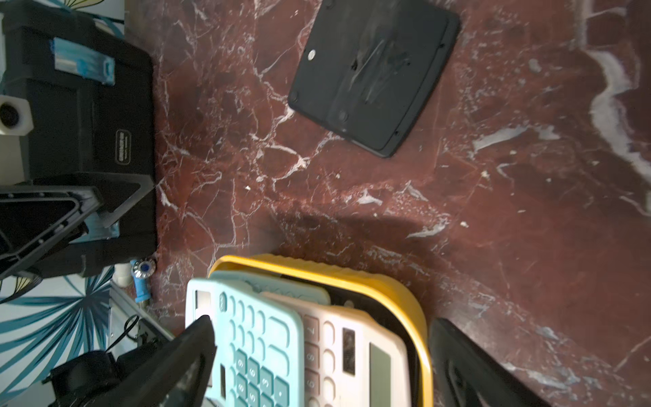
The fingertips will meet the calculator seen at (x=356, y=355) after a gripper-frame move of 2.6 centimeters right, 8.7 centimeters down and 4.3 centimeters forward.
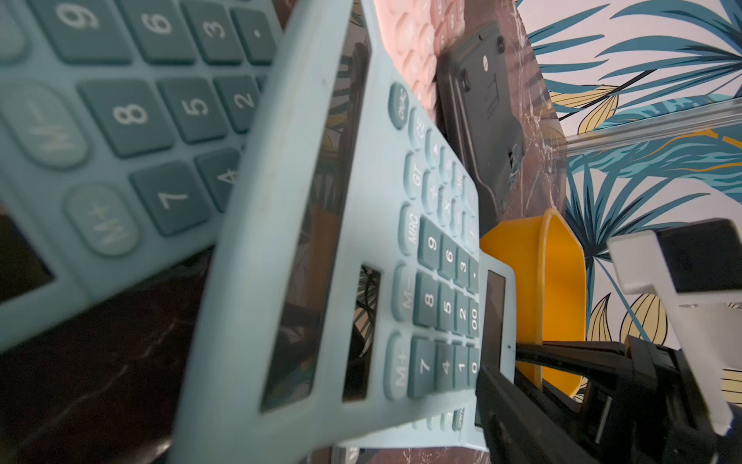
The fingertips will meet the outer blue calculator seen at (x=132, y=82) after a gripper-frame move of 6.5 centimeters left, 9.0 centimeters up and 1.8 centimeters forward.
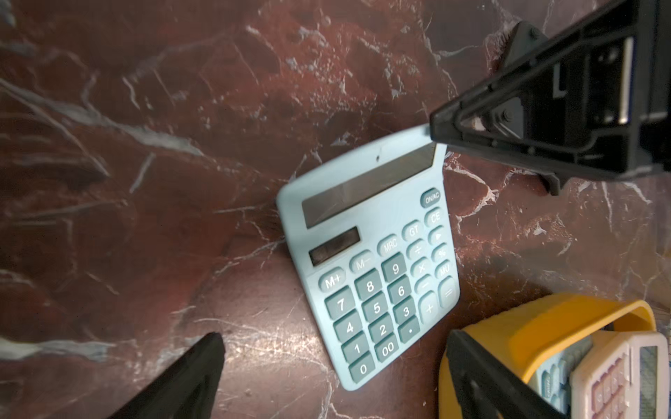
The fingertips will meet the calculator seen at (x=364, y=219) after a gripper-frame move of 1.8 centimeters right, 1.9 centimeters up and 6.2 centimeters forward.
